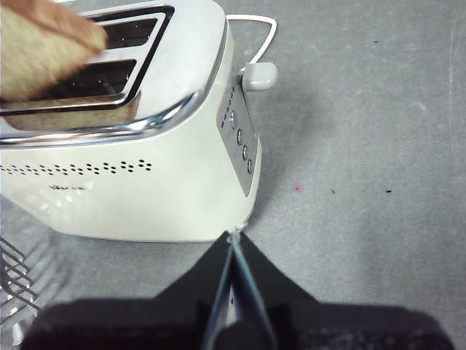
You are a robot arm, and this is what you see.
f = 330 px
**What distance along the pointing axis separates the jaws from the toaster (centimeters)? A rough figure will do. Answer in JSON.**
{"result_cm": 9}

**aligned with the toaster within 4.4cm? Answer in JSON.**
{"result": false}

